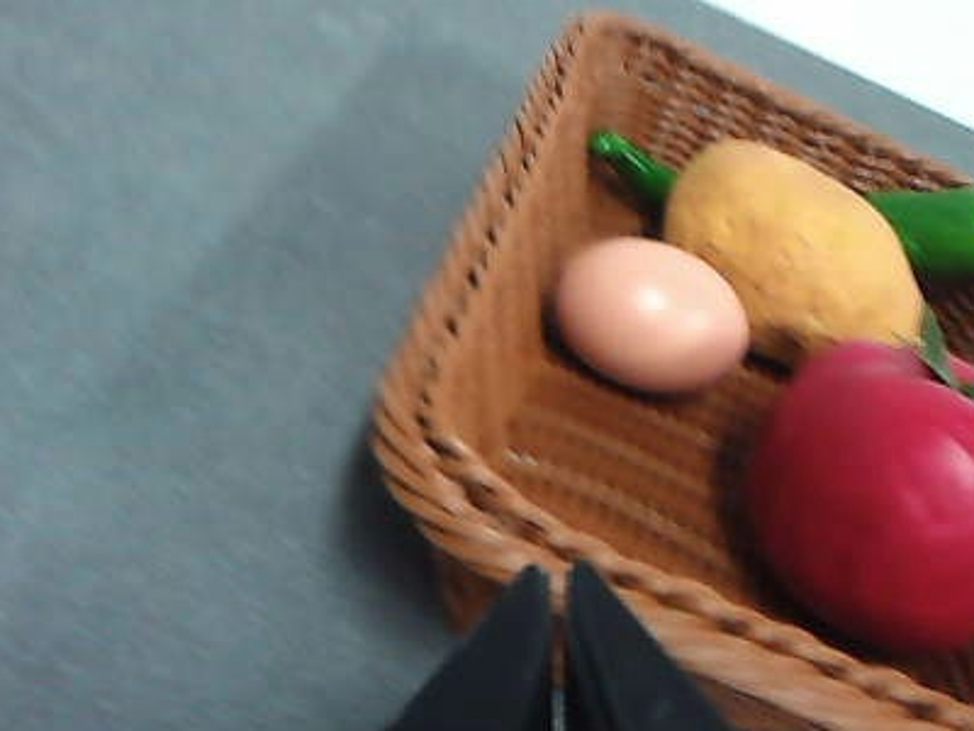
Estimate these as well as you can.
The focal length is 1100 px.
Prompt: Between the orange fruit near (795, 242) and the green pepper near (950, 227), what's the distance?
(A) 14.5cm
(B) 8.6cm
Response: B

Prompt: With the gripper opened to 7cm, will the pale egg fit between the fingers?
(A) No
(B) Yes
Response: B

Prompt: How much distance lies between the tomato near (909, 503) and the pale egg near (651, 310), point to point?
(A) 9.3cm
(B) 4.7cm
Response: A

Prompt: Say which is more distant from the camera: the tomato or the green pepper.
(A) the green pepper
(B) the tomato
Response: A

